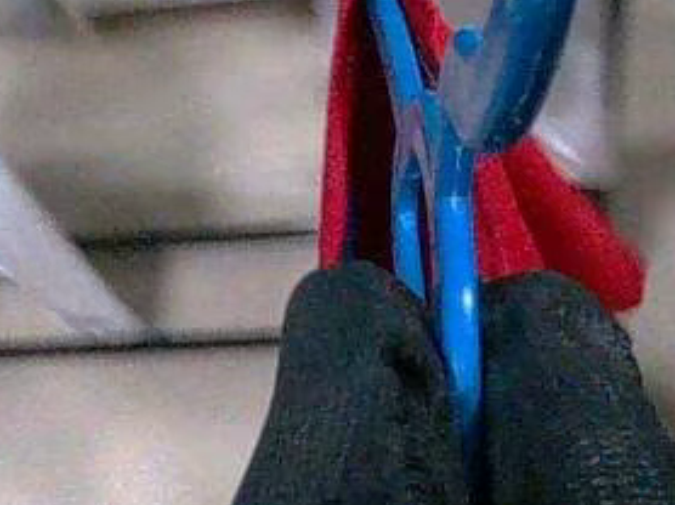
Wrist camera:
How far would I have to move to get from the point at x=156, y=479 to the point at x=554, y=464 in a straight line?
1: 86.9 inches
2: 32.4 inches
3: 142.4 inches
4: 53.0 inches
=> 2
I want the depth gap: how far behind the point at x=532, y=37 is the point at x=159, y=496?
1: 30.5 inches
2: 52.6 inches
=> 1
What distance is there between the point at x=588, y=343 and the point at x=176, y=338?
1: 34.5 inches
2: 17.5 inches
=> 1
